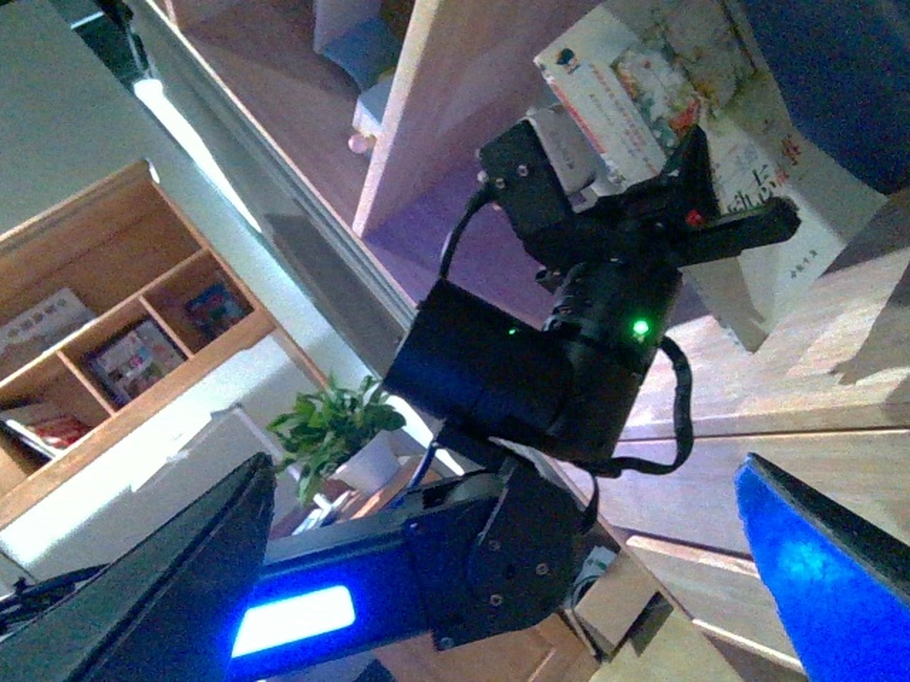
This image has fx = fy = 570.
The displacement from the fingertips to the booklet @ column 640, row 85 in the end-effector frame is 0.095 metres to the right, 0.039 metres up and 0.272 metres forward.
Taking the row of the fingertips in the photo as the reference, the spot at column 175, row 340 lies above it.
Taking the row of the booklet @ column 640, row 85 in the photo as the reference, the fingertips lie below it.
